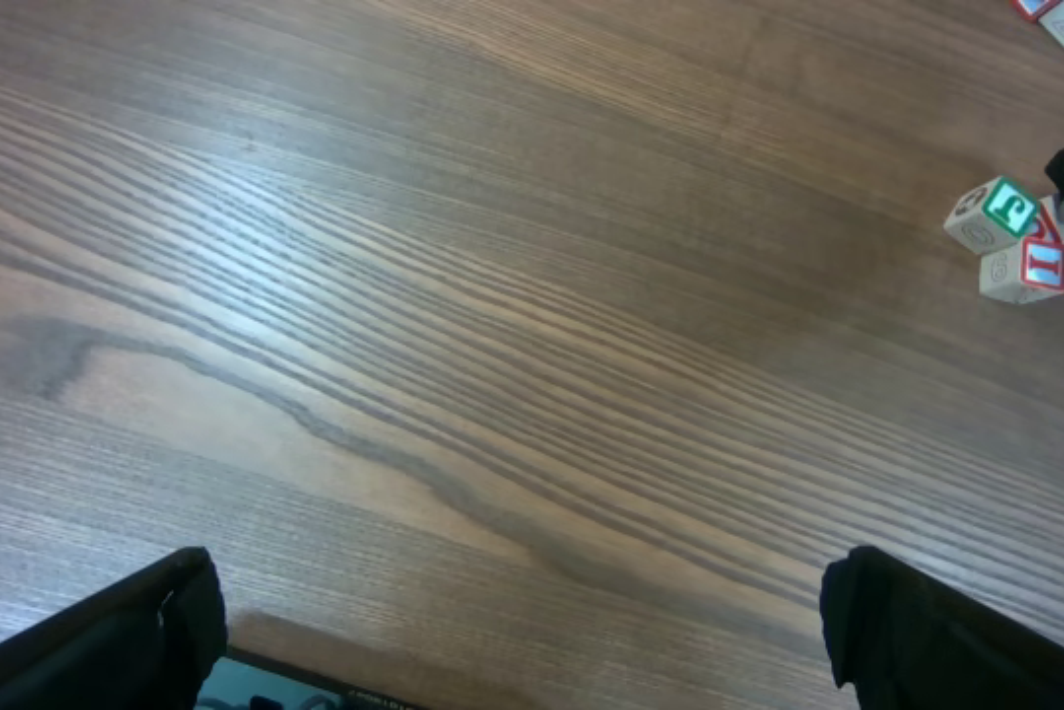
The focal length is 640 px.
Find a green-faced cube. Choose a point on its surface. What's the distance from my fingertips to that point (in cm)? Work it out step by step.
Where the fingertips would meet: pixel (528, 583), depth ~ 9.5 cm
Green-faced cube: pixel (990, 223), depth ~ 37.0 cm
Forward = object depth - fingertip depth = 37.0 - 9.5 = 27.5 cm
Right of the fingertips ~ 26.7 cm
Down from the fingertips ~ -11.1 cm
Distance = sqrt(forward**2 + right**2 + down**2) = sqrt(27.5**2 + 26.7**2 + (-11.1)**2) = 39.9 cm
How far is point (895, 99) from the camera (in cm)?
40.5
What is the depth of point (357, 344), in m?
0.34
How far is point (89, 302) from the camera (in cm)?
33.1
